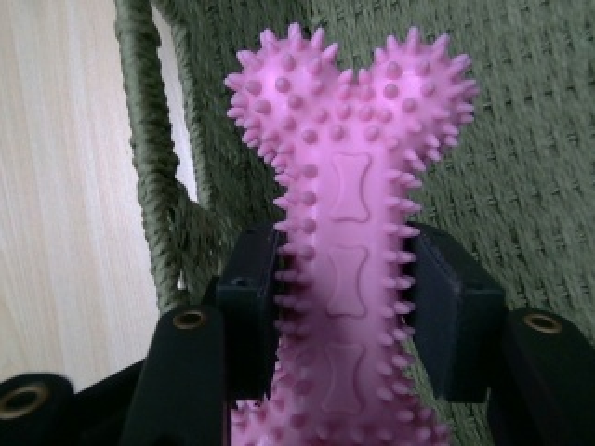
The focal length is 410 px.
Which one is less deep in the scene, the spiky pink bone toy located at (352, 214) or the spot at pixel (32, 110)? the spiky pink bone toy located at (352, 214)
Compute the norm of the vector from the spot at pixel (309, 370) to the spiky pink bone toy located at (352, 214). 0.032 m
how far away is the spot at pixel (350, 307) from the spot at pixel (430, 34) 0.200 m
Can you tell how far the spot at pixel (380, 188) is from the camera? 0.082 m
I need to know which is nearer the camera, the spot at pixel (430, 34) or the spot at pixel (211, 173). the spot at pixel (211, 173)
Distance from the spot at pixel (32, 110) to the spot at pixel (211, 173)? 0.181 m
